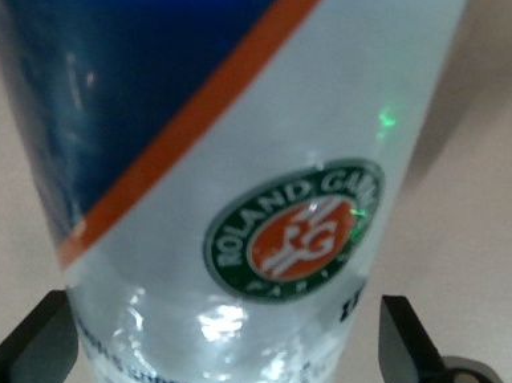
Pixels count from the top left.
Compute the x-y correction (tool frame, no approach) needed to point the gripper at the can seen at 231,72. [inches] Round it. Don't use digits.
Zero inches right, three inches up.

